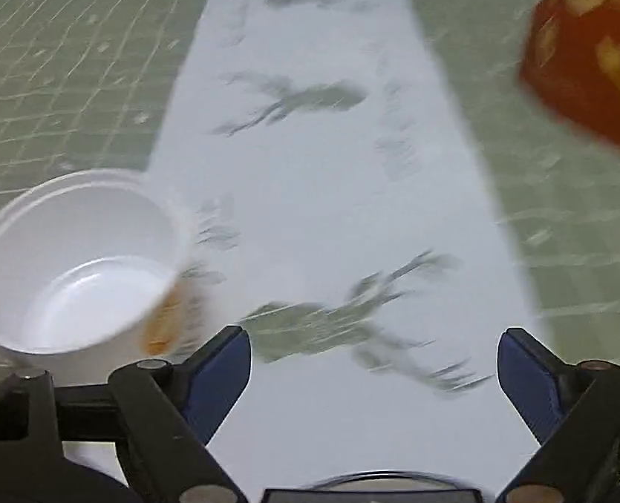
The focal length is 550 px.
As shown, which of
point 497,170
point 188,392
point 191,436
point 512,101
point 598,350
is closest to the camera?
point 191,436

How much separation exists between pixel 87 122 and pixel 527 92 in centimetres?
48.4

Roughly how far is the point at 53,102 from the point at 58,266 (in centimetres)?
31.1

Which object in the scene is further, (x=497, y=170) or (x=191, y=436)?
(x=497, y=170)

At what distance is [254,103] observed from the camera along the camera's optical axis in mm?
557

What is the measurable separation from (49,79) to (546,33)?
589mm

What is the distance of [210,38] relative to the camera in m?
0.671

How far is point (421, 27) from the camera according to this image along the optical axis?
689mm

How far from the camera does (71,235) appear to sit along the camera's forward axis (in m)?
0.357

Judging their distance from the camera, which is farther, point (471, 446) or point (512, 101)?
point (512, 101)

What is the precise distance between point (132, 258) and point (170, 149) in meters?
0.168

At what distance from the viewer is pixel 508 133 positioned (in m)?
0.518

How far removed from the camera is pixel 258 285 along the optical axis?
0.392 metres

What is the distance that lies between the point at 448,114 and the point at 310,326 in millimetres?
291

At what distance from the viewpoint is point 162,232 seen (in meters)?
0.352

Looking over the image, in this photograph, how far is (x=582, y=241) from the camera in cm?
41.1

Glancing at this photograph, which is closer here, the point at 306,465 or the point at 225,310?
the point at 306,465

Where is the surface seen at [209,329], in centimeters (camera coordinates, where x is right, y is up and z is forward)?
(-6.8, -5.2, 36.6)

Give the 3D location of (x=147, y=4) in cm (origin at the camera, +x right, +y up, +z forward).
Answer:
(-25.8, 37.0, 76.7)

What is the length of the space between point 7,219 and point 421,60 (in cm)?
48.8

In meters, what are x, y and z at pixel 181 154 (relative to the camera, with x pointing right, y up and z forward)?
(-0.120, 0.088, 0.501)

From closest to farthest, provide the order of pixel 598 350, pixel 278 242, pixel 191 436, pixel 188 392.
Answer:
1. pixel 191 436
2. pixel 188 392
3. pixel 598 350
4. pixel 278 242

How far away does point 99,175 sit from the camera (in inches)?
14.20
